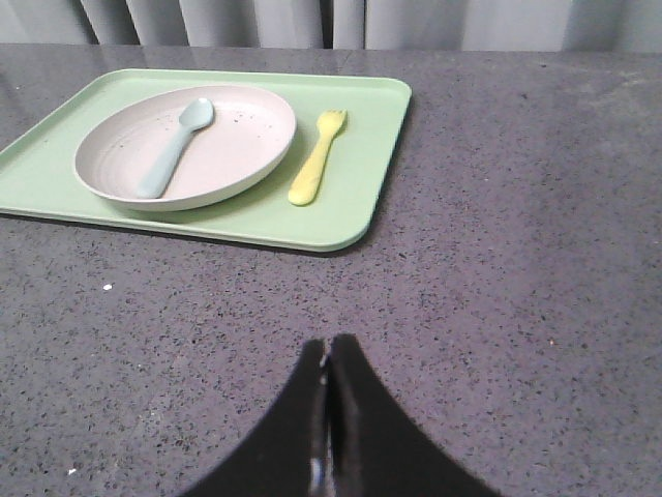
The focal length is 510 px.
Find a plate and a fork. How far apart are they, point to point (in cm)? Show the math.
Plate: at (233, 154), depth ≈ 47.3 cm
Fork: at (304, 186), depth ≈ 42.1 cm
Difference across the image ≈ 7.7 cm
Depth difference = 47.3 − 42.1 = 5.2 cm
Total distance = √(difference across the image² + depth difference²) = √(7.7² + 5.2²) = 9.3 cm
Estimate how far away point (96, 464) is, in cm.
26.9
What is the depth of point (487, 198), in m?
0.402
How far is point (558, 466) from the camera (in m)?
0.247
